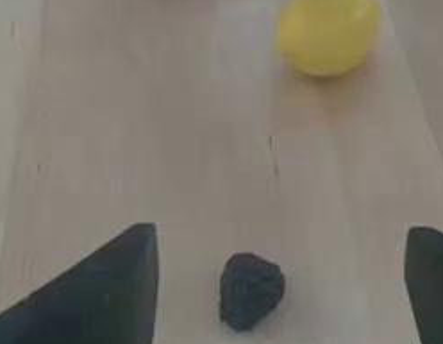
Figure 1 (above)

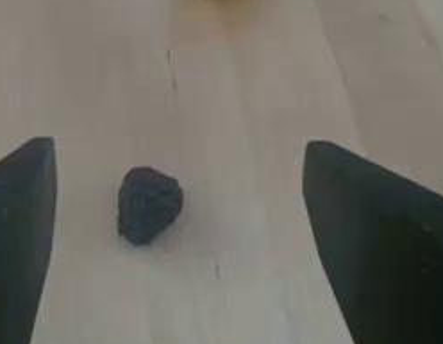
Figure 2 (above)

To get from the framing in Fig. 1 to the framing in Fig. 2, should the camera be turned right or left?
right
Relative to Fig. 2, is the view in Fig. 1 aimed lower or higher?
higher
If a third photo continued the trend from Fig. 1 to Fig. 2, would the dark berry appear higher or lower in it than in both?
higher
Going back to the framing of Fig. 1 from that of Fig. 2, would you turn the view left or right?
left
